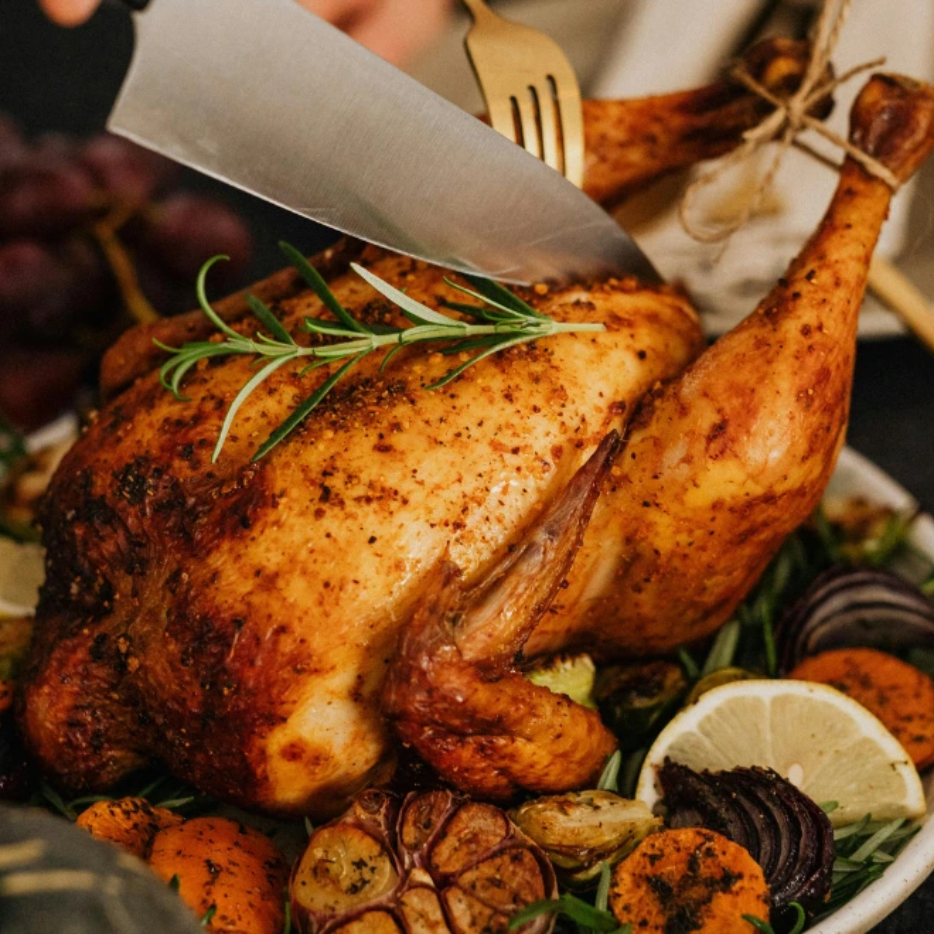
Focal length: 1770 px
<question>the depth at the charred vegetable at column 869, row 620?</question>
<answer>~0.491 m</answer>
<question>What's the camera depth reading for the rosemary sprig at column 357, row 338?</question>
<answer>~0.447 m</answer>
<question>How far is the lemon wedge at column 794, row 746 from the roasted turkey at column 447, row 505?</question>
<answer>~0.110 m</answer>
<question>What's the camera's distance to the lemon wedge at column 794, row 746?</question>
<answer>~0.452 m</answer>
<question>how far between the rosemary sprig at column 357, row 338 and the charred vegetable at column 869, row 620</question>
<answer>~0.163 m</answer>
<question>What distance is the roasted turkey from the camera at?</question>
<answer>~0.426 m</answer>
